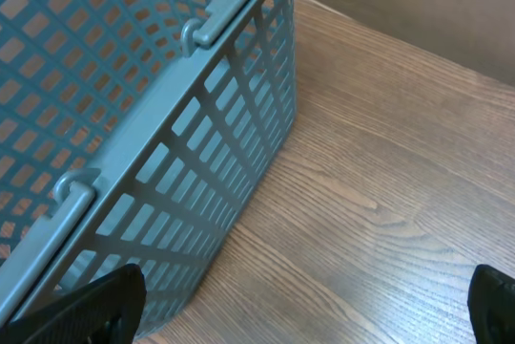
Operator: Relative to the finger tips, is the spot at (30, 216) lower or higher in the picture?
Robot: Higher
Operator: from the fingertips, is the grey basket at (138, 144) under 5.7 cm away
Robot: No
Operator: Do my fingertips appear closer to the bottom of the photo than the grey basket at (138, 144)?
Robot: Yes
